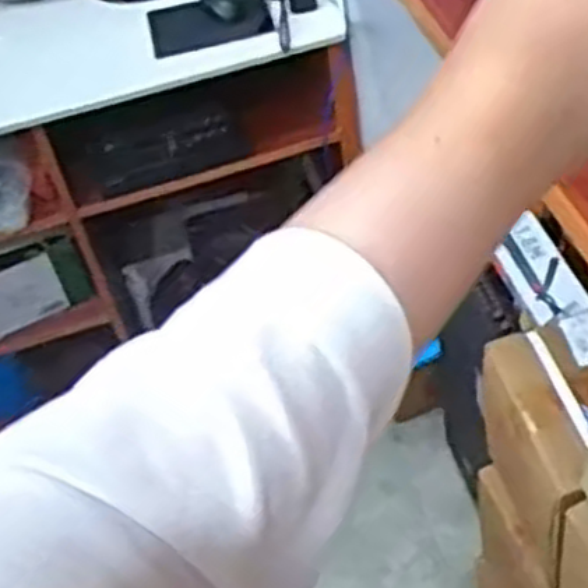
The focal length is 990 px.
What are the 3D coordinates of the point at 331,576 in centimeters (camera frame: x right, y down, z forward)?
(7.1, 48.7, 179.4)

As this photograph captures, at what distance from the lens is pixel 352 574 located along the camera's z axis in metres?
1.790

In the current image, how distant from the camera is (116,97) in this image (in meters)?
1.519

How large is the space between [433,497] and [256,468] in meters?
1.746

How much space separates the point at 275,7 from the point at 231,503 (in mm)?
1443

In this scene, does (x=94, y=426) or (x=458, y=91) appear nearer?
(x=94, y=426)

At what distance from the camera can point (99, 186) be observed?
1641 millimetres

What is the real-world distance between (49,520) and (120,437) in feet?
0.096

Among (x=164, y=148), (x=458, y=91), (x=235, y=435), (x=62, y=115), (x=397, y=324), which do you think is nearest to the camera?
(x=235, y=435)

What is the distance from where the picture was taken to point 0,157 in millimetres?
1523

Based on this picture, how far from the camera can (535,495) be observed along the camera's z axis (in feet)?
3.709

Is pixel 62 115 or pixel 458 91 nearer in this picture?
pixel 458 91

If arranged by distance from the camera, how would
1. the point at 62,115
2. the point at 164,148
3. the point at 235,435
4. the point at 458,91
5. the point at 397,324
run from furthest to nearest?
the point at 164,148
the point at 62,115
the point at 458,91
the point at 397,324
the point at 235,435

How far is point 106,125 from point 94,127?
0.80 inches

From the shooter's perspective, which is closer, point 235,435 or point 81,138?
point 235,435

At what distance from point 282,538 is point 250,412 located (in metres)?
0.042

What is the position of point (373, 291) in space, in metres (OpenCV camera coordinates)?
(0.022, -0.001, 0.277)

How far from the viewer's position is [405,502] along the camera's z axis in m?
1.754

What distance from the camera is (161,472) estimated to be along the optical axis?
0.253 metres

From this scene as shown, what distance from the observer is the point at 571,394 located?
112.8 centimetres

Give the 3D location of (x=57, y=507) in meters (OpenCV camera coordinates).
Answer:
(-0.052, 0.047, 0.237)

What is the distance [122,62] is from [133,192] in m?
0.229

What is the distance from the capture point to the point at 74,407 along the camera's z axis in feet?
0.877
